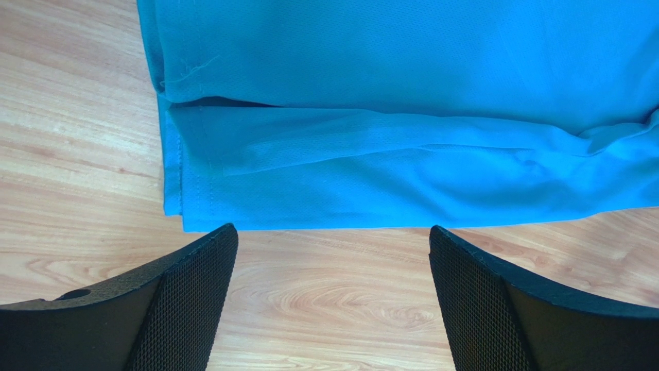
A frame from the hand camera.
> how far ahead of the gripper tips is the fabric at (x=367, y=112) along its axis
8.9cm ahead.
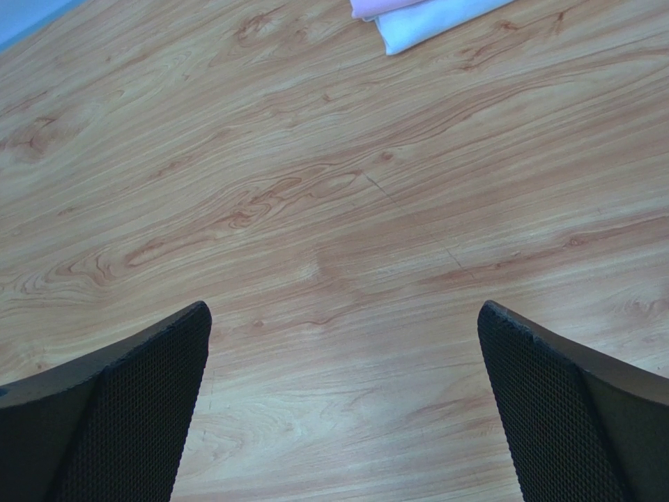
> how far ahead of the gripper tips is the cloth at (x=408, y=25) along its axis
29.2cm ahead.
